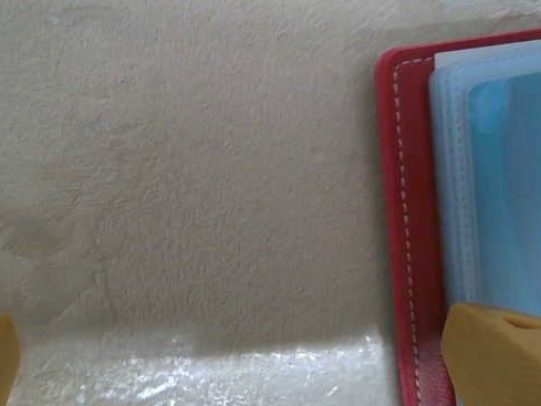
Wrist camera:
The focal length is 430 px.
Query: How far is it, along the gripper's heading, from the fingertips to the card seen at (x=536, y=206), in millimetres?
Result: 13 millimeters
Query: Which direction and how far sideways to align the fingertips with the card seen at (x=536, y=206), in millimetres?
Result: Right: 69 millimeters
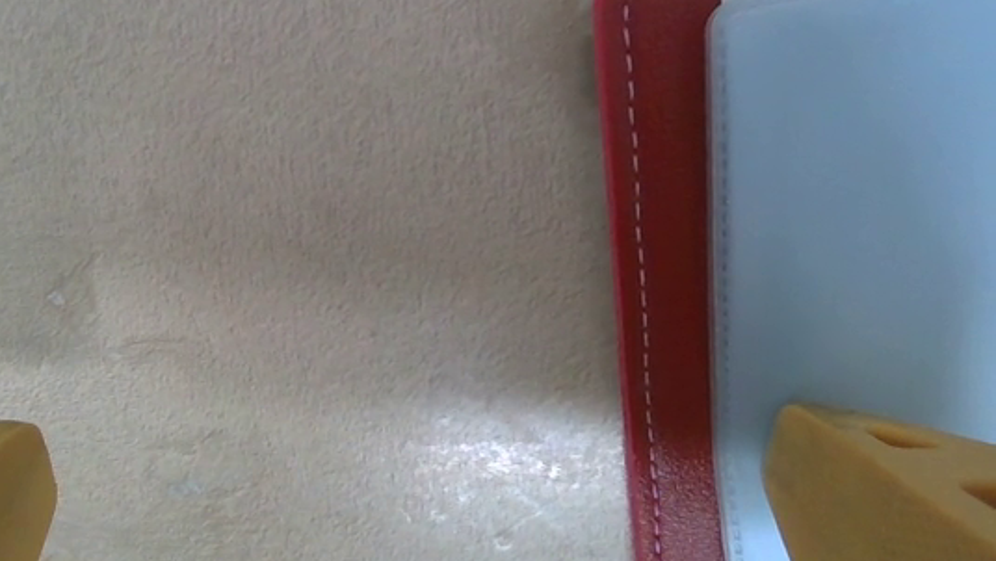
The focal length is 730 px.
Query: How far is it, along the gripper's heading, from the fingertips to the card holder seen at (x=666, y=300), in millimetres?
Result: 9 millimeters
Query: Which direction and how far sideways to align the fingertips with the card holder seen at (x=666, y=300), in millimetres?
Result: Right: 35 millimeters
